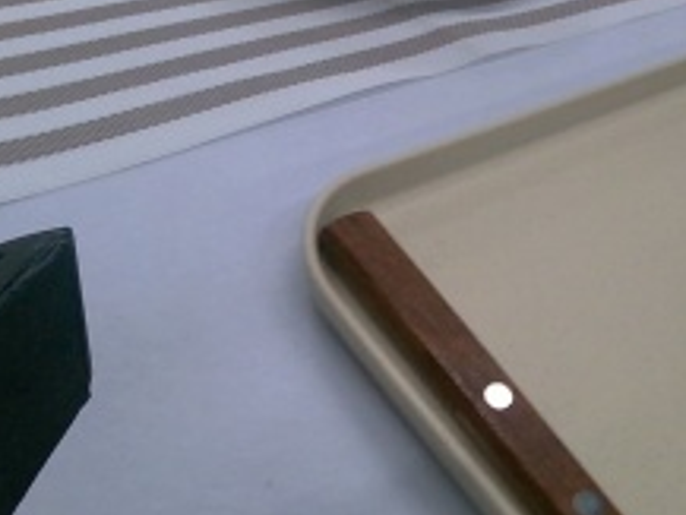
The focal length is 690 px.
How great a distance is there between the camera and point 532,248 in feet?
0.65

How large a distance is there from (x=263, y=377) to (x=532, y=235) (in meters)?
0.09

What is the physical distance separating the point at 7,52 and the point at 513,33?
20.0 cm

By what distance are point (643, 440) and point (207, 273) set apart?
11.4cm

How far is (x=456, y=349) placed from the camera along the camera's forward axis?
0.503 ft

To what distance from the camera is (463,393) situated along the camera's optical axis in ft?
0.48

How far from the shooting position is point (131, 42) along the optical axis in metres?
0.25

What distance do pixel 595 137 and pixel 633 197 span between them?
0.102 ft

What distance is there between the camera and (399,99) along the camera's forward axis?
9.74 inches

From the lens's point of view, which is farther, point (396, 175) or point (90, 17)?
point (90, 17)

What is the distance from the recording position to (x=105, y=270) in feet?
0.58

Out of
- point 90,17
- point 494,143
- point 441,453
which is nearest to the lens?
point 441,453

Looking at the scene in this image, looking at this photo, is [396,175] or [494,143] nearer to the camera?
[396,175]

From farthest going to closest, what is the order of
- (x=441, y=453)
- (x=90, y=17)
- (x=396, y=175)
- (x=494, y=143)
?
1. (x=90, y=17)
2. (x=494, y=143)
3. (x=396, y=175)
4. (x=441, y=453)

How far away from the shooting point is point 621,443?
0.16m

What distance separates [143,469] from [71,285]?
6.9 cm

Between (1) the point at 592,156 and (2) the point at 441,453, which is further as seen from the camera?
(1) the point at 592,156

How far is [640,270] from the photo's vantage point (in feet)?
0.65

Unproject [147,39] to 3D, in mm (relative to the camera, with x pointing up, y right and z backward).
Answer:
(80, -72, -251)

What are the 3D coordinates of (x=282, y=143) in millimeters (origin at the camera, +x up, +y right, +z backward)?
(37, -19, -220)

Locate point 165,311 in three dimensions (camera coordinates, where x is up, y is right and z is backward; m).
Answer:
(-0.013, -0.043, -0.169)

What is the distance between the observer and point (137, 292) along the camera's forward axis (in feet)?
0.56

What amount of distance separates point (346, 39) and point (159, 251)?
13.2 centimetres
